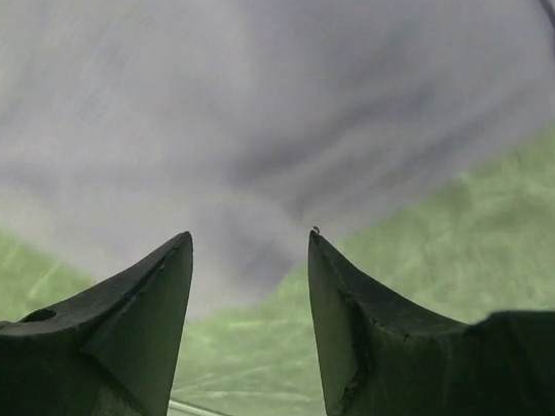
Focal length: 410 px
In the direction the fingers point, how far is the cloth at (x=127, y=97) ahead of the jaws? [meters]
0.047 metres.
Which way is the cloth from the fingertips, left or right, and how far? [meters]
0.048 metres to the left.
